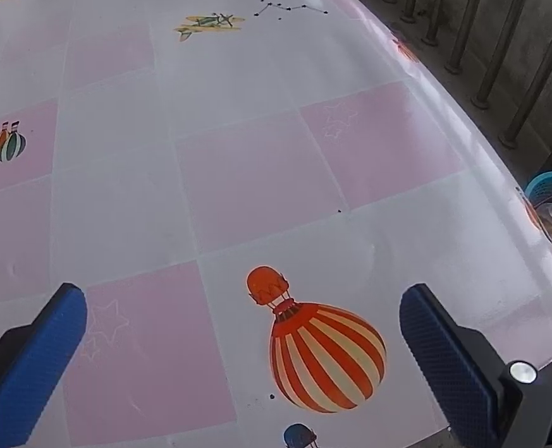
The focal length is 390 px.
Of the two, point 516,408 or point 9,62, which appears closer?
point 516,408

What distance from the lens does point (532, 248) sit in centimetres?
21.5

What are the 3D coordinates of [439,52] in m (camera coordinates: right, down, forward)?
(0.518, -0.510, 1.037)

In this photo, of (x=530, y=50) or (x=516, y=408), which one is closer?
(x=516, y=408)

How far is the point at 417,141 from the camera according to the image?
0.259 metres

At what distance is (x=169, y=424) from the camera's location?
0.567ft

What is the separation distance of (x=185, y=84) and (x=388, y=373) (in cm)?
25.9

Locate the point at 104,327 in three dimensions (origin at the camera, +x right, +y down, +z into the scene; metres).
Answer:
(-0.095, 0.061, 0.198)

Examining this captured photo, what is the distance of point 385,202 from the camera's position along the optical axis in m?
0.236

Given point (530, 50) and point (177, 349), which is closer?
point (177, 349)

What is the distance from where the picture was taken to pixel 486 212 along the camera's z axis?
229mm

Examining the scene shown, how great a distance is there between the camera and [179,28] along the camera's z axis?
1.121ft

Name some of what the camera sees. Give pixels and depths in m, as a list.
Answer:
- large orange striped balloon [327,359]: 0.192 m
- table [125,150]: 0.262 m

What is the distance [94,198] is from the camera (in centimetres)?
24.2

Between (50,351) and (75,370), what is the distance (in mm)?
124

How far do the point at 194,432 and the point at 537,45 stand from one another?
108.3 centimetres

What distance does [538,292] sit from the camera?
199mm

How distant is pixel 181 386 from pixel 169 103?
209 mm
